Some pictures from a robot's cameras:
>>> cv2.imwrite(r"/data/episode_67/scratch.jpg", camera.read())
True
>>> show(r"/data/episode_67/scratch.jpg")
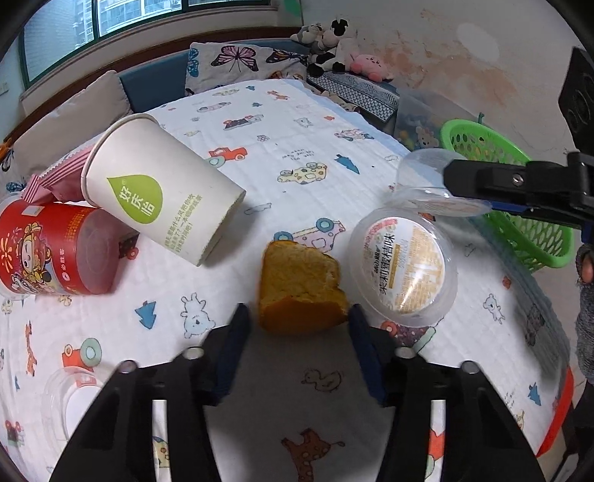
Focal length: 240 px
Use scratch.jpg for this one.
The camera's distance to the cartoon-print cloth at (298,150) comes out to 22.6 centimeters.
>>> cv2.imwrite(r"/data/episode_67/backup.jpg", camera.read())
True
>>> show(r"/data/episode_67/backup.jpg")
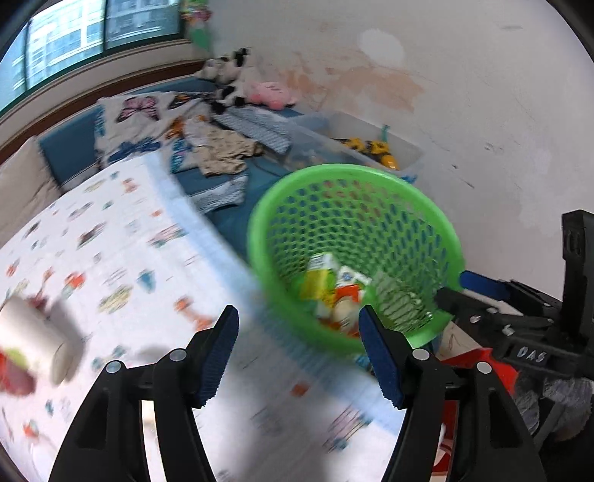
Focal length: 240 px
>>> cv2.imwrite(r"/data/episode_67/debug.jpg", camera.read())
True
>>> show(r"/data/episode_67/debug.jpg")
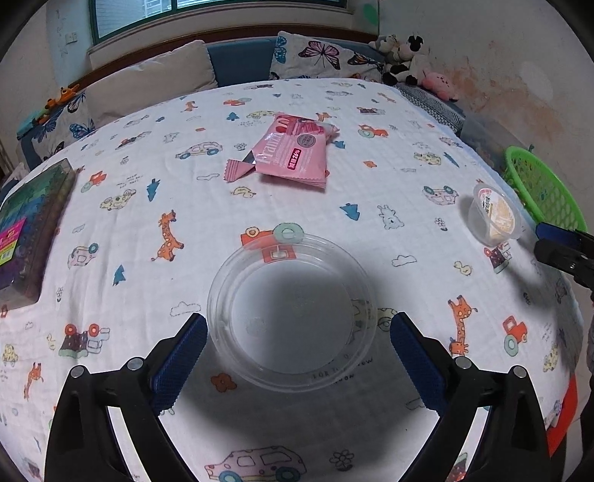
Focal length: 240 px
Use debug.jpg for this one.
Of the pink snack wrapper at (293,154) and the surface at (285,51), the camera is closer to the pink snack wrapper at (293,154).
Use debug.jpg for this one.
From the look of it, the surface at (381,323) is 13.4 centimeters from the camera.
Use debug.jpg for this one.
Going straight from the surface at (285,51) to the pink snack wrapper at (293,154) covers 102.5 centimeters.
